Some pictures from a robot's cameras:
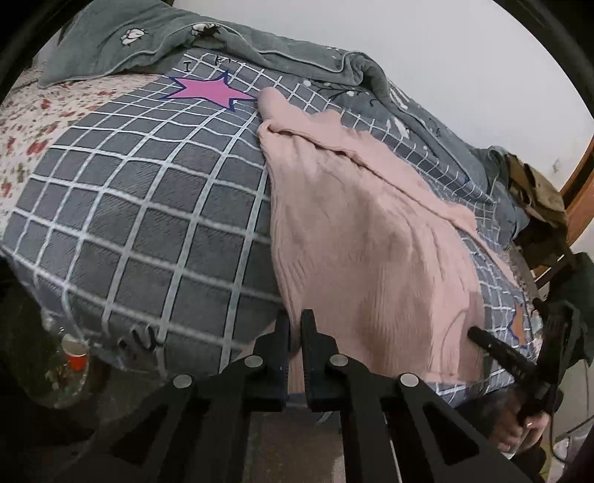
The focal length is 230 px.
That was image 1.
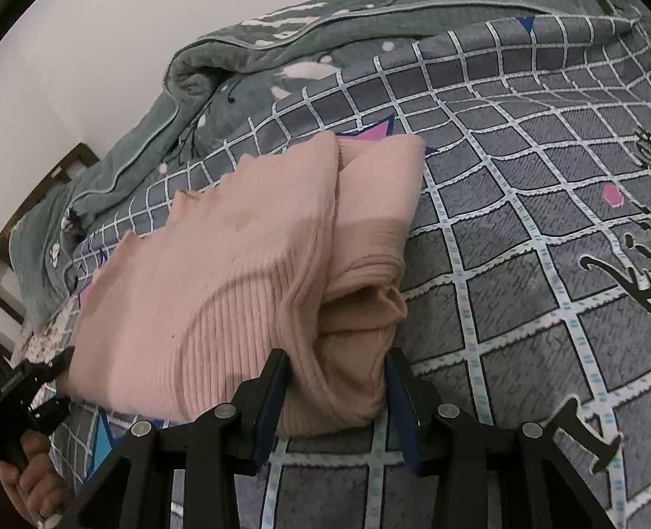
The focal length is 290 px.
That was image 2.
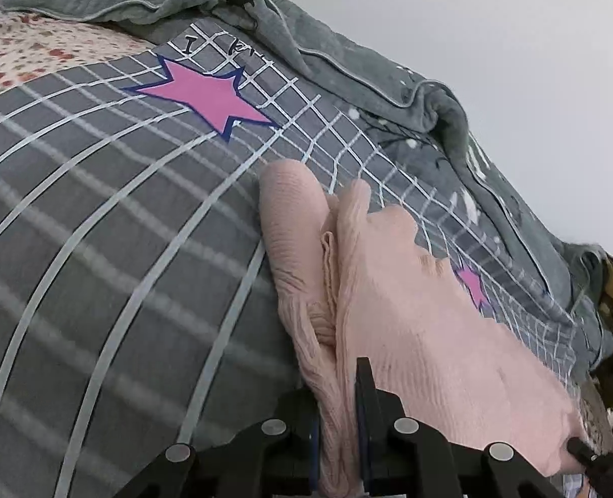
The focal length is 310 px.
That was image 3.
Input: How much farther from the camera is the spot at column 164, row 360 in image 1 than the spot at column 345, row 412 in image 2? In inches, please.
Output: 0.8 inches.
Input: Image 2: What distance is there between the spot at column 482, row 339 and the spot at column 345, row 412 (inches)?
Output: 2.3 inches.
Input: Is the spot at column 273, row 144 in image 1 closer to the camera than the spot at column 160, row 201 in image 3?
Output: No.
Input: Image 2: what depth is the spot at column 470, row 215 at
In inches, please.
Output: 5.5 inches.
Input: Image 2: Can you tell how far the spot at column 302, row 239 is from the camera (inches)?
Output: 5.3 inches.
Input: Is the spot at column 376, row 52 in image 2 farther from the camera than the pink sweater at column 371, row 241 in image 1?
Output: Yes.
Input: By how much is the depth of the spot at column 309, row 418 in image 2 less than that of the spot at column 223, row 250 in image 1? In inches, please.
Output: 2.1 inches.
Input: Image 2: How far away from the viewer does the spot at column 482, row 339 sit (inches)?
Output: 3.7 inches.
